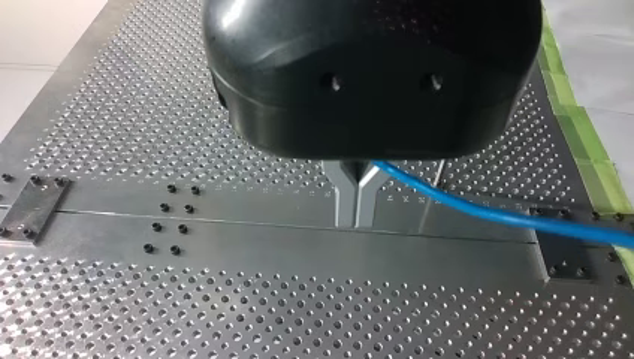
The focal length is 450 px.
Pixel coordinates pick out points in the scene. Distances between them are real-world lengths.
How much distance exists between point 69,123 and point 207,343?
0.405 meters

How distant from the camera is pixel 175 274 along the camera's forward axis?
1.630 ft

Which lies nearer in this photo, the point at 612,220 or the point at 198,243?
the point at 198,243

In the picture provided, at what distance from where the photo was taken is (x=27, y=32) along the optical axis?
1378mm

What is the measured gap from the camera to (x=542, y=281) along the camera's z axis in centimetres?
50.2

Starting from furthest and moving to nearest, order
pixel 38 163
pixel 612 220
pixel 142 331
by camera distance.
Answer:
pixel 38 163
pixel 612 220
pixel 142 331

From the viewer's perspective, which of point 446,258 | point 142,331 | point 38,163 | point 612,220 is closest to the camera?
point 142,331

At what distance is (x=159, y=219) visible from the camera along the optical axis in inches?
21.45

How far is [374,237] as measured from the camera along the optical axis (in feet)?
1.758

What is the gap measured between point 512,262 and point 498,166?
0.152 metres

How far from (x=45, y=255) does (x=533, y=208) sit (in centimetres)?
57.6

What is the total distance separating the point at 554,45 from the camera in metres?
0.814

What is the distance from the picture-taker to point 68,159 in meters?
0.606

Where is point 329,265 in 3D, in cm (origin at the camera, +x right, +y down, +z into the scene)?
(0.8, 8.0, 50.9)

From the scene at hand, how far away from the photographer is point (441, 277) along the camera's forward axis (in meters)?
0.503

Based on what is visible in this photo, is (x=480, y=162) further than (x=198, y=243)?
Yes

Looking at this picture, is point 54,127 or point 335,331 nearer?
point 335,331

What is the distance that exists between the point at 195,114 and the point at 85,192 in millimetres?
188

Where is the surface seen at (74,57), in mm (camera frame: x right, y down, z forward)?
(-412, -226, 757)

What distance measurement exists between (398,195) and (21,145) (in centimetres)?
51.3

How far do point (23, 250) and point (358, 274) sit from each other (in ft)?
1.238

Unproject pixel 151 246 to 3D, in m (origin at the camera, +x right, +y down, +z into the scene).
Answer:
(-0.193, 0.059, 0.516)

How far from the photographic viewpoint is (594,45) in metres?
0.832
